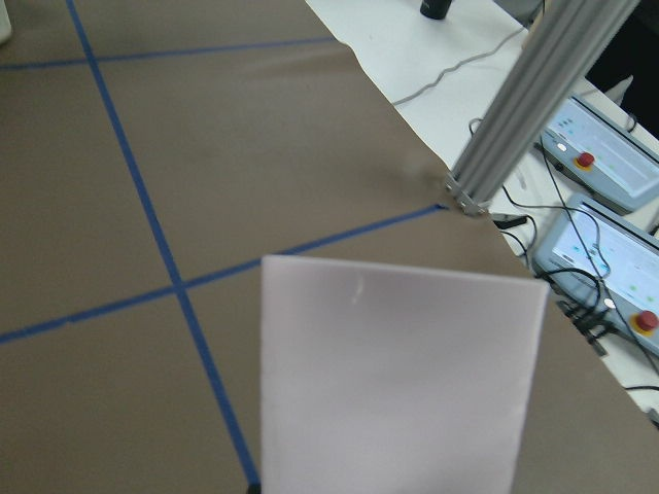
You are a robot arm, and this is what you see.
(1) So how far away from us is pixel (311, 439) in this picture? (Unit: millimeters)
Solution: About 104 mm.
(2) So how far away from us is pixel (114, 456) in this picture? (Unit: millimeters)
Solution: About 378 mm.
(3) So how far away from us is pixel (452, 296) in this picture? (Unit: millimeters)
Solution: About 102 mm.
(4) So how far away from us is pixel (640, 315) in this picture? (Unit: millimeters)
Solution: About 670 mm.
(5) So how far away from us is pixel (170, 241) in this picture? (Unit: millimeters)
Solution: About 510 mm.
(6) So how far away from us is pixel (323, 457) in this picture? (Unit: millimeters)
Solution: About 104 mm.
